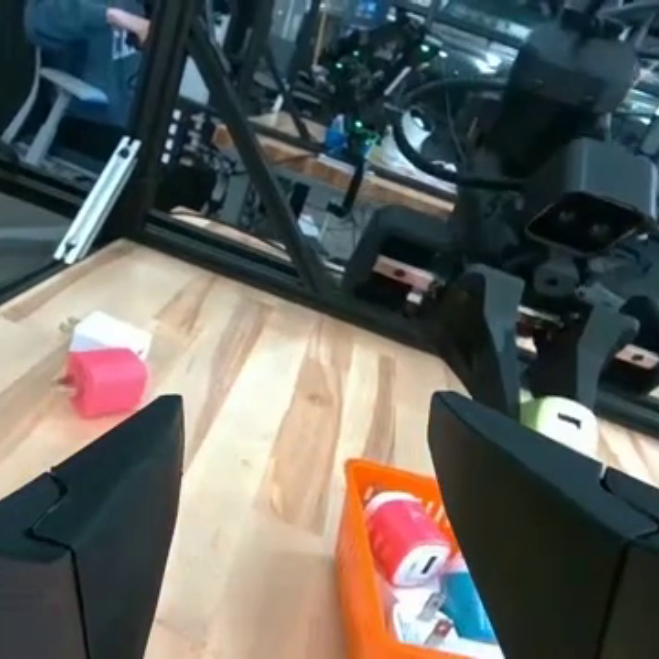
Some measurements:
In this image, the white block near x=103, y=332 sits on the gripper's left.
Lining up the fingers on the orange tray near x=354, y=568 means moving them 3.0 cm to the right and 14.4 cm down.
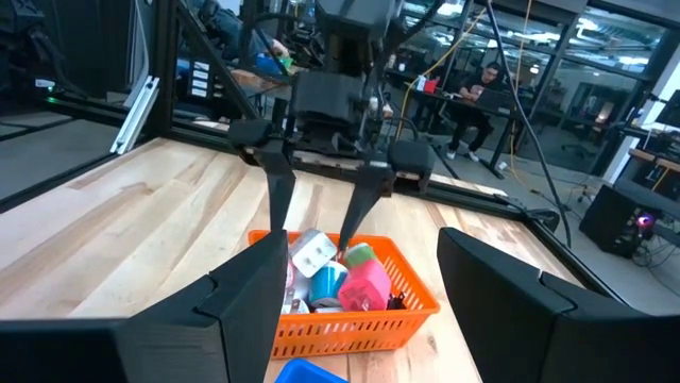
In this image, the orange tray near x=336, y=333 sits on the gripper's left.
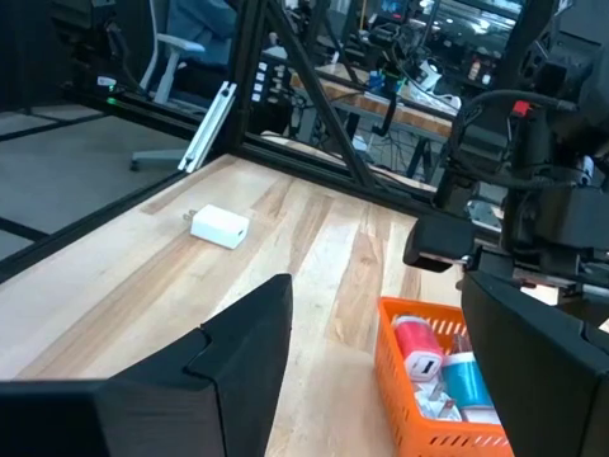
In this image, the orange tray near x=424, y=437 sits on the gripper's right.
